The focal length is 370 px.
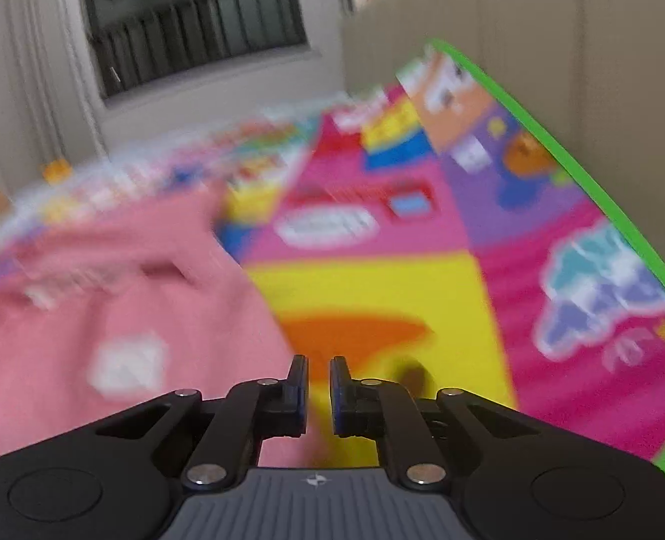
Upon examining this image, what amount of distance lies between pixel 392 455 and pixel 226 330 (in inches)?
6.27

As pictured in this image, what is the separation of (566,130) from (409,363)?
0.813 feet

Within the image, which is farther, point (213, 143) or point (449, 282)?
point (213, 143)

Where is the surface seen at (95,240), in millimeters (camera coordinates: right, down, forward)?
(-226, -29, 305)

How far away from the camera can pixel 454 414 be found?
0.077 m

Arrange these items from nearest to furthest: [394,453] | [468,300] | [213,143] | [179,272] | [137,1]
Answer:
[394,453] < [468,300] < [179,272] < [213,143] < [137,1]

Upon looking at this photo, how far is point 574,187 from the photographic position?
0.233 meters

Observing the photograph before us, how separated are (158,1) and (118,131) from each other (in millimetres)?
874

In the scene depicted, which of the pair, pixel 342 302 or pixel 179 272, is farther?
pixel 179 272

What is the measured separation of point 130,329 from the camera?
0.228 m

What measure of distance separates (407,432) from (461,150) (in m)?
0.363

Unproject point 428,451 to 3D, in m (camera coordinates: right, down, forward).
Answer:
(0.018, 0.034, 0.063)

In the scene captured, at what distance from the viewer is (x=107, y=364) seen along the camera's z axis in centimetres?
20.1

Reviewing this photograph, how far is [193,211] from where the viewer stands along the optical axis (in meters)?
0.334

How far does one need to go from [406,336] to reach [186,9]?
7.898 ft

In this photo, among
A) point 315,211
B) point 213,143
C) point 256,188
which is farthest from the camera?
point 213,143

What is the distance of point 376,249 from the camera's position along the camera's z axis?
28.4cm

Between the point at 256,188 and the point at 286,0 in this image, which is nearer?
the point at 256,188

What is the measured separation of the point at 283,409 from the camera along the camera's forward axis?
8.8cm

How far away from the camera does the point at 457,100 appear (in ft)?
1.349

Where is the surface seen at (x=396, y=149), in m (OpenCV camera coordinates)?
(0.085, -0.157, 0.466)

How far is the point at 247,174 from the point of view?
0.524 meters

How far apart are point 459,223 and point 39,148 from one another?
2.577 meters
